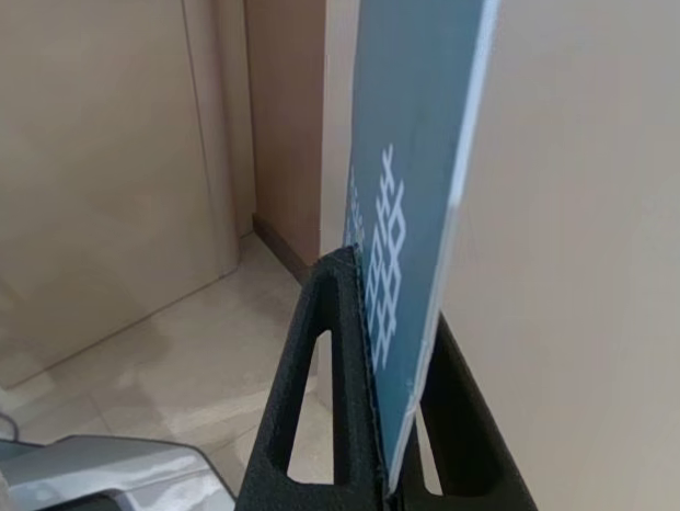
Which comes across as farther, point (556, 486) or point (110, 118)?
point (110, 118)

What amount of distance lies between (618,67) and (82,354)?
3.020ft

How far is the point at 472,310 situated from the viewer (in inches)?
23.76

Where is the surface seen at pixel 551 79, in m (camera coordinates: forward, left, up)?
(0.425, -0.121, 0.101)

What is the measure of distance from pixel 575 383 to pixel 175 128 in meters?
0.62

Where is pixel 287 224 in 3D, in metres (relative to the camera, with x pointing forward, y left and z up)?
(1.149, 0.091, 0.049)

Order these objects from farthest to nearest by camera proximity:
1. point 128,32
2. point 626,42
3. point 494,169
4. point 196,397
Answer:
point 196,397, point 128,32, point 494,169, point 626,42

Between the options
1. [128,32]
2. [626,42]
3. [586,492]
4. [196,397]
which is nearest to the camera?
[626,42]

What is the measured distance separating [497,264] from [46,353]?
753 mm

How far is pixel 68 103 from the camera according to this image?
0.81m

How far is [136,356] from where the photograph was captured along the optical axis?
3.526 feet

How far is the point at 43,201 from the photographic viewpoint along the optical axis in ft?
2.83

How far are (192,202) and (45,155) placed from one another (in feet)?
0.82

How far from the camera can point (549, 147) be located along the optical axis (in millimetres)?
451

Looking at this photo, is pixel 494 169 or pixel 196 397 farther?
pixel 196 397

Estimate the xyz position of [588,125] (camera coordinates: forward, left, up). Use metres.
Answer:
(0.421, -0.141, 0.074)

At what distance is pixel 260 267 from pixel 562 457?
677 millimetres

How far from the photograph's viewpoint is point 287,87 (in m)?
0.95

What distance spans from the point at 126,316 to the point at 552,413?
2.359 ft

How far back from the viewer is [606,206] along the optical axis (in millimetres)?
440

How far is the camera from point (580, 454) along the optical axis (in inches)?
23.20

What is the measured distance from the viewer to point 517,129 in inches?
18.32

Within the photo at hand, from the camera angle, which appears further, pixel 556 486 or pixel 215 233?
pixel 215 233
